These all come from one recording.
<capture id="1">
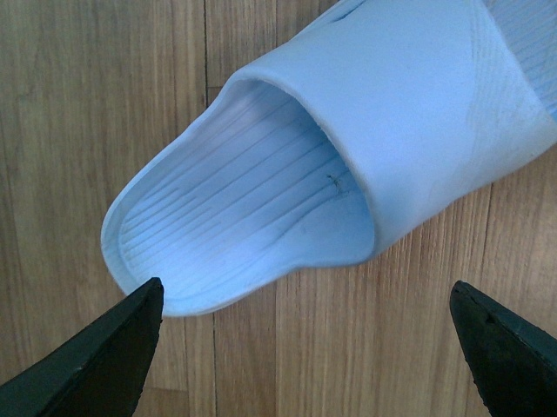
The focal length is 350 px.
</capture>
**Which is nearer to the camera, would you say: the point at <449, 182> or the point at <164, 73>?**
the point at <449, 182>

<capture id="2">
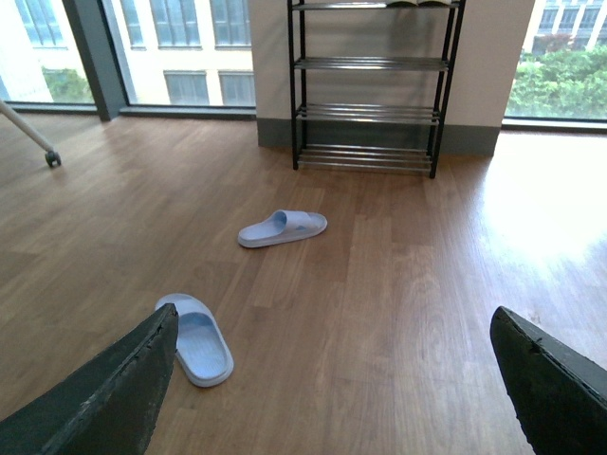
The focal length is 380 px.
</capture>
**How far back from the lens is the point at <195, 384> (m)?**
about 0.639 meters

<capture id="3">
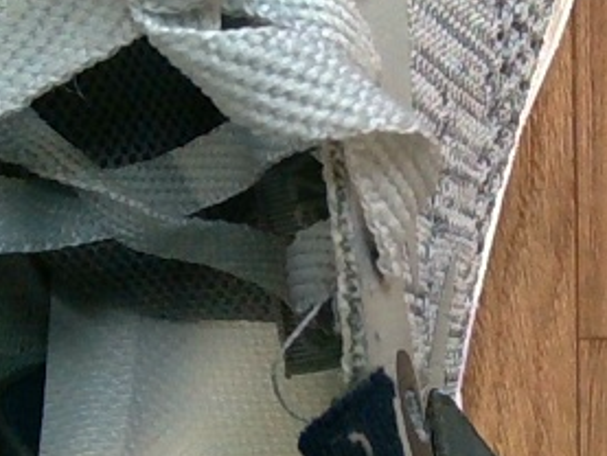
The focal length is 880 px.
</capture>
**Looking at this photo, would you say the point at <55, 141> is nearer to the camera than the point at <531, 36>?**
yes

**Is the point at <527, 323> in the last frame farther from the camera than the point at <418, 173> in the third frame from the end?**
yes

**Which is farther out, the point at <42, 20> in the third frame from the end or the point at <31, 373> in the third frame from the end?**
the point at <42, 20> in the third frame from the end

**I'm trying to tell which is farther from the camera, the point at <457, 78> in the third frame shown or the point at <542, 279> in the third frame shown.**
the point at <542, 279> in the third frame shown

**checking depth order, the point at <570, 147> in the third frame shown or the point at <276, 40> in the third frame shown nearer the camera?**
the point at <276, 40> in the third frame shown

